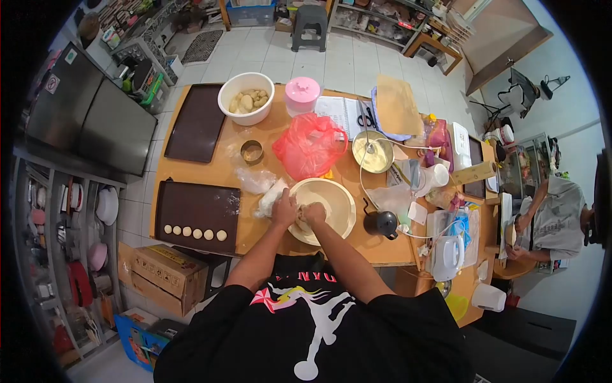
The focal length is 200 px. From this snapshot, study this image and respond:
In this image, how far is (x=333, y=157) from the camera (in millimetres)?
679

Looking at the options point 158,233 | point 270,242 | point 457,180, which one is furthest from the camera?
point 457,180

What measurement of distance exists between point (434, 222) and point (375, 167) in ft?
1.132

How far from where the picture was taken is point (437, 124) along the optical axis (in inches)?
27.23

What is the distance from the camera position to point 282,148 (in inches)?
25.70

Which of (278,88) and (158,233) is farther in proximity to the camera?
(278,88)

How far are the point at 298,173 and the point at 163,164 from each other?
22.85 inches

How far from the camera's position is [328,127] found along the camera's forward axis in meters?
0.708

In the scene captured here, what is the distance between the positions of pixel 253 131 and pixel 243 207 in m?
0.303

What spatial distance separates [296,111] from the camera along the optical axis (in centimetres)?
72.5

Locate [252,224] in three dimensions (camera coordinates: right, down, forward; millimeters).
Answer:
(-208, 90, 674)

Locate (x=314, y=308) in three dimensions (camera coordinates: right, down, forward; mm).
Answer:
(7, 177, 282)

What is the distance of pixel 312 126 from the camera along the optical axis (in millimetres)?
654

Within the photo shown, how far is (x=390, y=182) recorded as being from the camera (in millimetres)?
724

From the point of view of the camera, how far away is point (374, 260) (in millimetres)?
736

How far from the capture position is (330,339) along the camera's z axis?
0.687ft

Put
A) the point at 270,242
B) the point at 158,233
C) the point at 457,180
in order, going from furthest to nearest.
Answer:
the point at 457,180
the point at 158,233
the point at 270,242

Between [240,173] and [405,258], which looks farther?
[405,258]

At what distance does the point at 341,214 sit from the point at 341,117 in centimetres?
39.9

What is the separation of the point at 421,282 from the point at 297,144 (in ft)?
2.561

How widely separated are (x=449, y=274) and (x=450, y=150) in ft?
1.870

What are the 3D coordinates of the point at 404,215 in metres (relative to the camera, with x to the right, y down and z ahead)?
(0.382, 0.069, 0.737)
